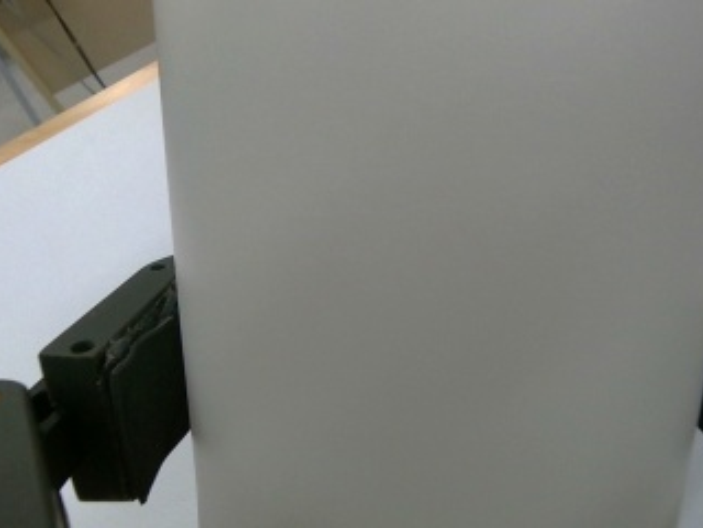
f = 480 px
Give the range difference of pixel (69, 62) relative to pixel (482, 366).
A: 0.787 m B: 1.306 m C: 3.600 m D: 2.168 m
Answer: B
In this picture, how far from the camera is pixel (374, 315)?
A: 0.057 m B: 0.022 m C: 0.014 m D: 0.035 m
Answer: A
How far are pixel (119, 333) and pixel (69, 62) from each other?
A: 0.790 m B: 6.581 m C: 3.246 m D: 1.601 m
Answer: D
